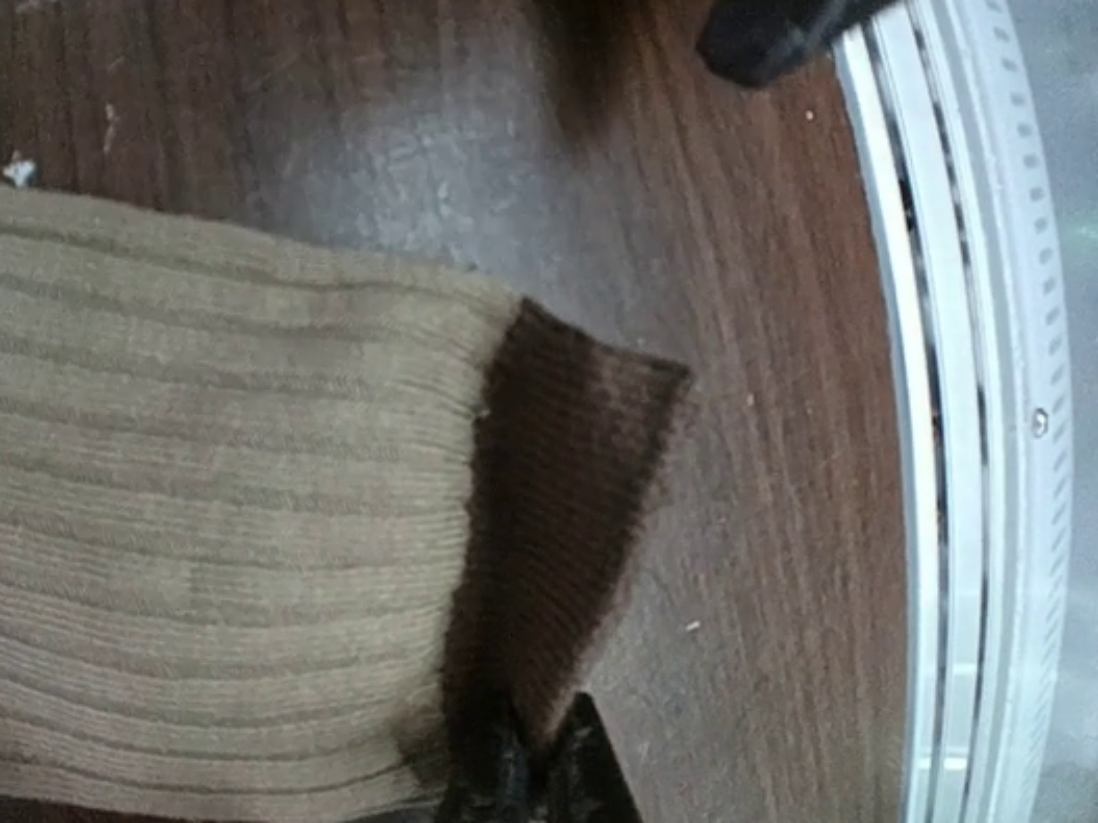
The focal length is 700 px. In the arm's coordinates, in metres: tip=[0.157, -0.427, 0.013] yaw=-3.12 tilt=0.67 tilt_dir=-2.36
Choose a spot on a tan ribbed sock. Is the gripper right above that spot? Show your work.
Tan ribbed sock: at (217, 507)
Where the gripper would land: (510, 703)
Offset right in the picture ≈ -0.042 m
Offset up in the picture ≈ 0.036 m
Picture right, in the arm's axes = (cos(yaw), sin(yaw)) = (cos(-3.12), sin(-3.12)) = (-1.000, -0.022)
Picture up, in the arm's axes = (-sin(yaw), cos(yaw)) = (0.022, -1.000)
Move = offset right · picture right + offset up · picture up = -0.042 · (-1.000, -0.022) + 0.036 · (0.022, -1.000) = (0.043, -0.035) m
New position = tip + move = (0.157, -0.427) + (0.043, -0.035) = (0.200, -0.462) m
Length of the move = √(0.043² + (-0.035)²) = 0.055 m
Lined up (within 0.02 m)? 0.055 ≥ 0.02, so no
